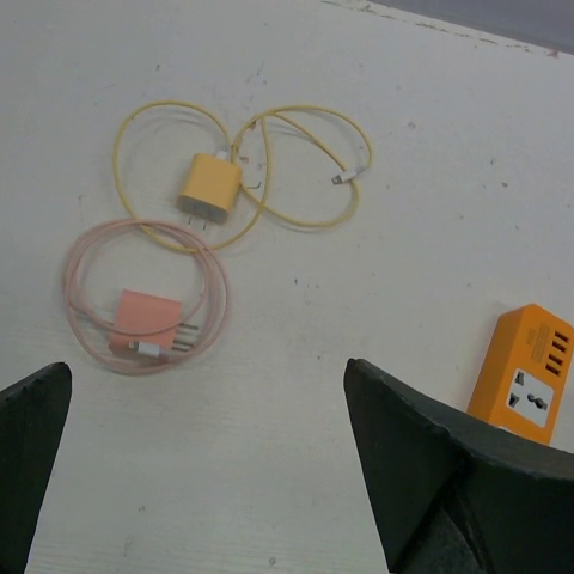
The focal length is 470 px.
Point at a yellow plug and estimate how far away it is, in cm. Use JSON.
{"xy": [209, 191], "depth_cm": 35.8}
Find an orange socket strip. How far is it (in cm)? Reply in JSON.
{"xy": [523, 373], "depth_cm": 35.1}
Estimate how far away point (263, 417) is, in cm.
33.4
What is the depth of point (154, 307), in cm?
32.1
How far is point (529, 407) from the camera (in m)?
0.342
